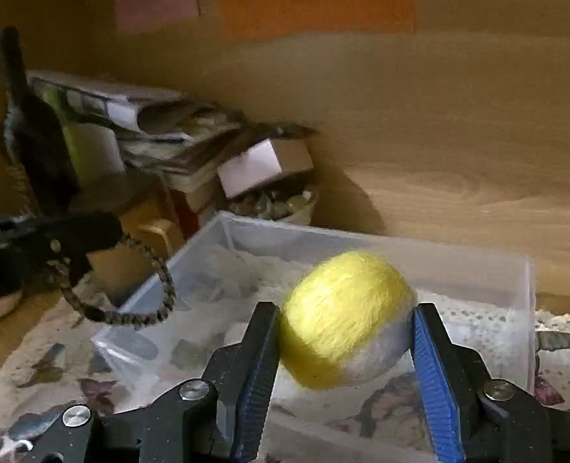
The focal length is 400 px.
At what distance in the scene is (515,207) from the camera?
0.34 m

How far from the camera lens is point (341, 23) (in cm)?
33.3

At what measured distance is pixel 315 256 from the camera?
0.35 m

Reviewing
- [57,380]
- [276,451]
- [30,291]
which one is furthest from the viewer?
[30,291]

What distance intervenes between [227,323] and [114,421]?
10.56 inches

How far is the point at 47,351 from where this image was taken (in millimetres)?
334

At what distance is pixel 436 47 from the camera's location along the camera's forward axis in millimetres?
304

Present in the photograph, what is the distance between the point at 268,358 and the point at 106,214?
0.13 m

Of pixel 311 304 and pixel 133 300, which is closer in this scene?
pixel 311 304

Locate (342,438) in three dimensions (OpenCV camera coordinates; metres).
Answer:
(0.023, 0.093, 0.161)

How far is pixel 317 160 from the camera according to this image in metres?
0.43

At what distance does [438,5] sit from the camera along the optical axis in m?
0.28

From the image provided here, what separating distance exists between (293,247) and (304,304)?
226 millimetres

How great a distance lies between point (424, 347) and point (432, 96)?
11.57 inches

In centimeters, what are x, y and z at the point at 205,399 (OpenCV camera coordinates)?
(-1.7, 3.4, 7.6)

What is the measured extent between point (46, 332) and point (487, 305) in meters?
0.42

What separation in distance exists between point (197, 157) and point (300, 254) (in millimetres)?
138

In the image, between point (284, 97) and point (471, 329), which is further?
point (284, 97)

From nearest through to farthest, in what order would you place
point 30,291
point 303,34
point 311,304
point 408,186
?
point 311,304, point 303,34, point 408,186, point 30,291

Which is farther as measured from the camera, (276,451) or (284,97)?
(284,97)

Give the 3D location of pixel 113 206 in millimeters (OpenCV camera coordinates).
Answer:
(-147, -20, 320)

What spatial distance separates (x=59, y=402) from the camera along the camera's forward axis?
0.27 m

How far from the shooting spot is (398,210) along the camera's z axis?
16.15 inches
